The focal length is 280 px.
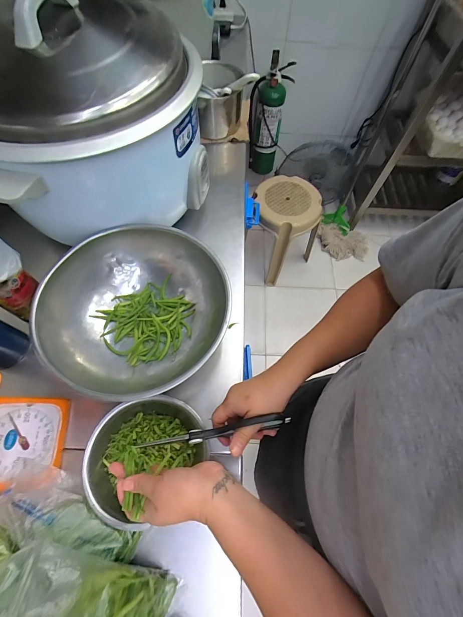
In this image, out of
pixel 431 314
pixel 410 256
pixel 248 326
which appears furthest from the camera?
pixel 248 326

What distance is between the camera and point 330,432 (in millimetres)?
302

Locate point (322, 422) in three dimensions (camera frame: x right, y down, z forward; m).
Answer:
(0.105, 0.132, 0.325)

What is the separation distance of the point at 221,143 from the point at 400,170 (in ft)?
4.538

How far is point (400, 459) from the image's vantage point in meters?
0.196

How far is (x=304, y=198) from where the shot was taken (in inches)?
49.94

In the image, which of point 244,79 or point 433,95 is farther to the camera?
point 433,95

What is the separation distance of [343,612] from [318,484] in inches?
3.68

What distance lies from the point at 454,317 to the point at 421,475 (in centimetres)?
11.0

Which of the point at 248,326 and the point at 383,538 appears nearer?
the point at 383,538

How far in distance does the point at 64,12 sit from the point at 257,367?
1280 mm

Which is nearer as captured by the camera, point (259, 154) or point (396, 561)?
point (396, 561)

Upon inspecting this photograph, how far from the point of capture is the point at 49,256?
69.8 centimetres

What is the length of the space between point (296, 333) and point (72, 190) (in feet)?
3.942

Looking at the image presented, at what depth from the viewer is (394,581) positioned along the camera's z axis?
0.173 m

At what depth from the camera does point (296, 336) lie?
4.784 ft

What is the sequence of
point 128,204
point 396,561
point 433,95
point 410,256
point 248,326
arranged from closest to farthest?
point 396,561 < point 410,256 < point 128,204 < point 433,95 < point 248,326

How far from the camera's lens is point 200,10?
2.117 feet

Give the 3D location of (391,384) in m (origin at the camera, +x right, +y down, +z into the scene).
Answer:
(0.125, 0.060, 0.219)

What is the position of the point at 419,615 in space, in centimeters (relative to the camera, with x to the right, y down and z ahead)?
(10.4, 17.0, 15.5)

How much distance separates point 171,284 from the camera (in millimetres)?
570

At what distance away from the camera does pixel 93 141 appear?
38.0 centimetres

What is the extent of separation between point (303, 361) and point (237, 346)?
0.222 metres
